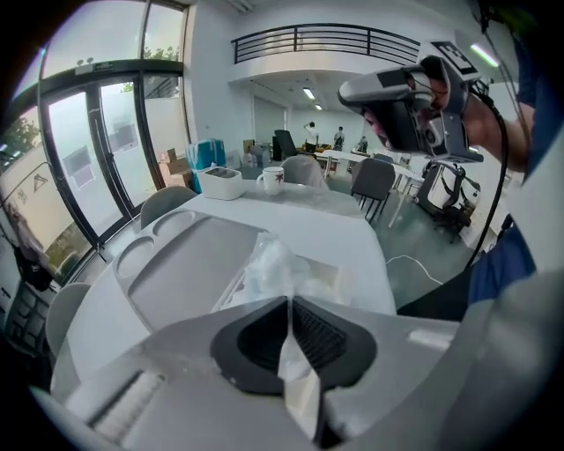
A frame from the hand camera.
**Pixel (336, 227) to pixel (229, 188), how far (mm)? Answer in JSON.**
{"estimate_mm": 355}

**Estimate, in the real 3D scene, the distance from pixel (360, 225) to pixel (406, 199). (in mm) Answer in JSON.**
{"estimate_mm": 3358}

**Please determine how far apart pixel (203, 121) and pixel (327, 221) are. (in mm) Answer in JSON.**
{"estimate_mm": 3282}

